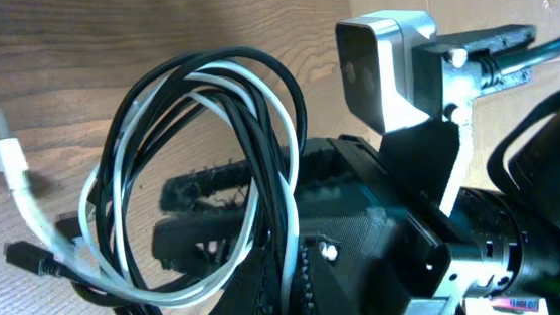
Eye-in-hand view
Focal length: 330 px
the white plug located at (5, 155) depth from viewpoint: 7.8 inches
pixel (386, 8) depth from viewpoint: 28.2 inches
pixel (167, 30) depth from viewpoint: 12.3 inches
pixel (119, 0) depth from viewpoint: 10.7 inches
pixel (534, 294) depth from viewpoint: 6.1 inches
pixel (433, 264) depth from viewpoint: 4.1 inches
